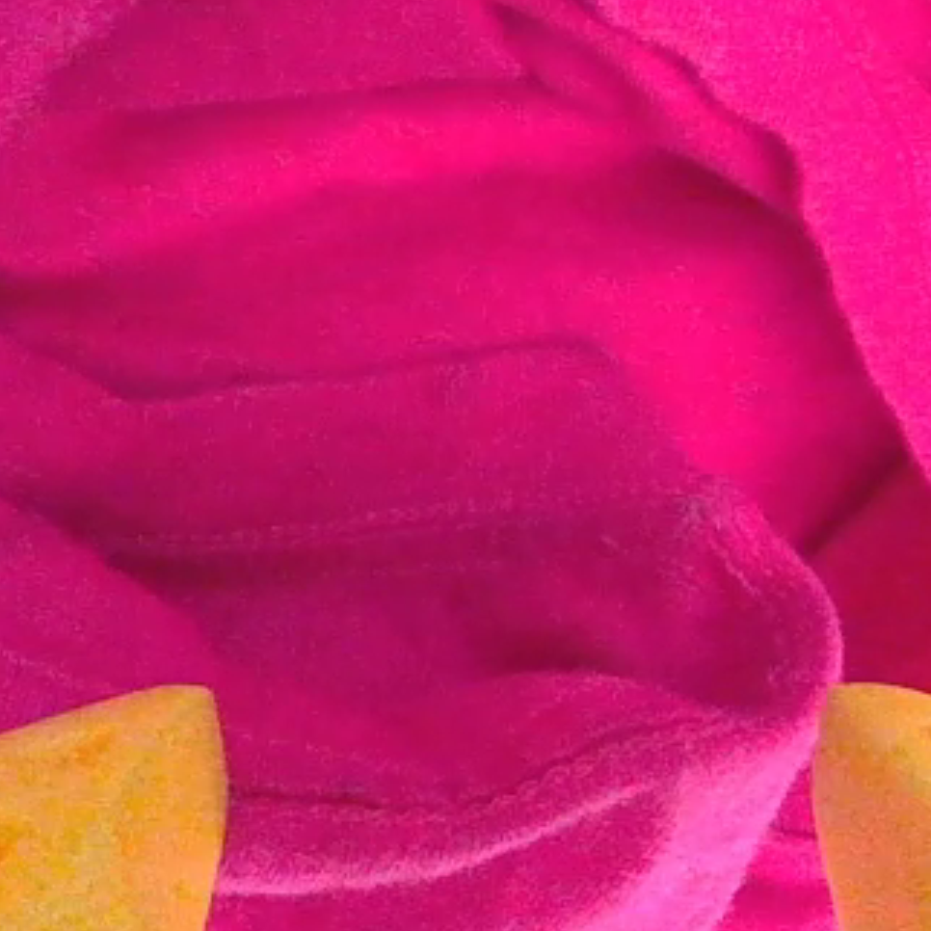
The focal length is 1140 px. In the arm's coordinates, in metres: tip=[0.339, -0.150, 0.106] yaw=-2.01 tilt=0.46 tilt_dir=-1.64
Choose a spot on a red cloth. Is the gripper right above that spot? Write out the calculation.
Red cloth: pixel (516, 198)
Where the gripper would land: (343, 508)
Error right in the picture ~ 0.026 m
Error up in the picture ~ 0.034 m
Picture right, in the arm's axes = (cos(yaw), sin(yaw)) = (cos(-2.01), sin(-2.01)) = (-0.425, -0.905)
Picture up, in the arm's axes = (-sin(yaw), cos(yaw)) = (0.905, -0.425)
Move = error right * picture right + error up * picture up = 0.026 * (-0.425, -0.905) + 0.034 * (0.905, -0.425) = (0.020, -0.038) m
Goal = tip + move = (0.339, -0.150) + (0.020, -0.038) = (0.359, -0.188) m
Distance to move = sqrt(0.020**2 + (-0.038)**2) = 0.043 m
Lined up (within 0.02 m)? 0.043 >= 0.02, so no
